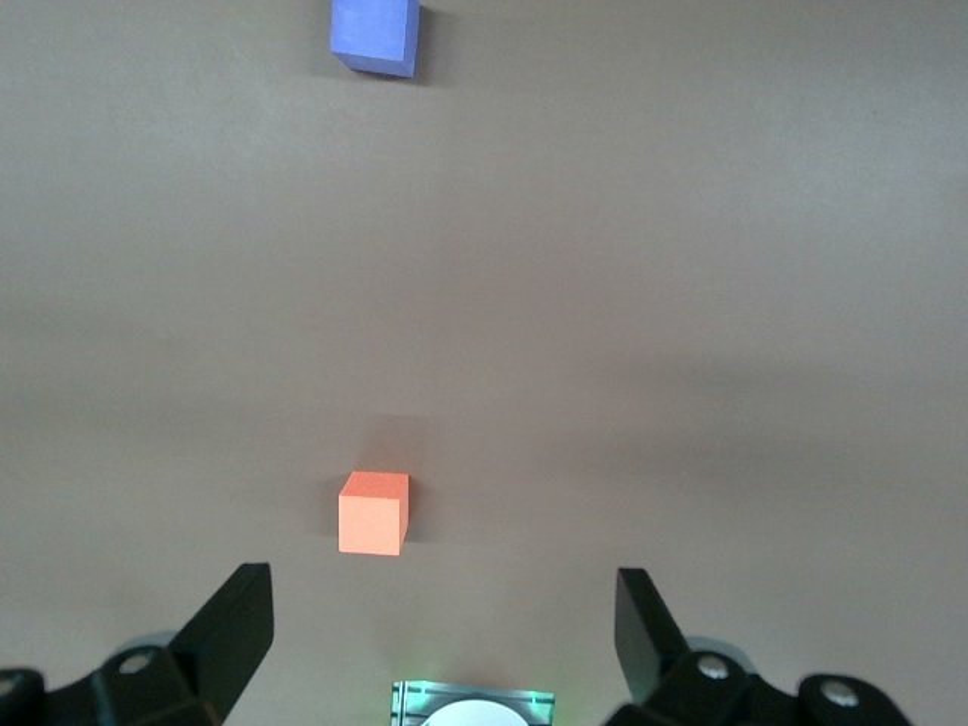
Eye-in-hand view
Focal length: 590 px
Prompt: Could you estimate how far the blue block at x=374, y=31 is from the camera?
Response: 46.3 cm or so.

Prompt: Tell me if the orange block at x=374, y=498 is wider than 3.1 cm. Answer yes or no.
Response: Yes.

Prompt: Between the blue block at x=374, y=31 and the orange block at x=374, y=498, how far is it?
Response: Best guess: 41.4 cm.

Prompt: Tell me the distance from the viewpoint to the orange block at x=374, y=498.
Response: Around 57.7 cm.

